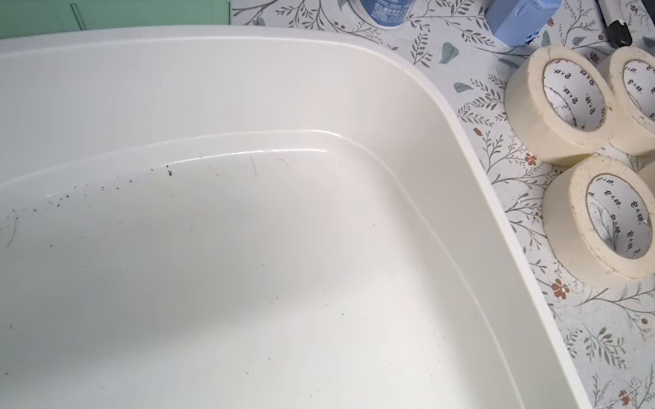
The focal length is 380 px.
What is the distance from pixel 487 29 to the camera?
0.429m

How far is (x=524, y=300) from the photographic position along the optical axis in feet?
0.703

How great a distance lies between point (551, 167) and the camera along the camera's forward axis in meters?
0.379

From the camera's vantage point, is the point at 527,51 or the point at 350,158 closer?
the point at 350,158

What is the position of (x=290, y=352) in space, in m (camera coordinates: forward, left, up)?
(0.253, 0.024, -0.095)

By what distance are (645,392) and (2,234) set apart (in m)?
0.504

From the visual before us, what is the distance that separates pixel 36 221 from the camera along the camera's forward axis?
0.252 meters

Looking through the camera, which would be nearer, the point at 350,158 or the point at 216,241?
the point at 216,241

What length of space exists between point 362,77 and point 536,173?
0.729 ft

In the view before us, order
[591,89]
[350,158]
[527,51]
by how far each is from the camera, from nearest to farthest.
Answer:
[350,158], [591,89], [527,51]

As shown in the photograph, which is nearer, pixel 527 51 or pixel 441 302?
pixel 441 302

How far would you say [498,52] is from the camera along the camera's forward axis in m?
0.419

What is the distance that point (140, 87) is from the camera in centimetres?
23.4

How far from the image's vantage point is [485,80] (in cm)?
39.9

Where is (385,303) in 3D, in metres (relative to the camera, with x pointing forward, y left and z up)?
(0.280, -0.045, -0.071)

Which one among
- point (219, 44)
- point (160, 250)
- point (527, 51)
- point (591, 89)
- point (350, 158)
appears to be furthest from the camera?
point (527, 51)

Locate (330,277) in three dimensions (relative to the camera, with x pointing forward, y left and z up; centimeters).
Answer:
(27.8, -0.4, -5.1)

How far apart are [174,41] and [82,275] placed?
141 millimetres

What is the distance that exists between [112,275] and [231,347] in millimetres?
84

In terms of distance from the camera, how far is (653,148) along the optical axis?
0.395m

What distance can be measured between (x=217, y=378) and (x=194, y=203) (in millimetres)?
111

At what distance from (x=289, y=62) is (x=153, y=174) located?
0.118 metres

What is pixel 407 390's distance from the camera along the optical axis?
25.8 cm
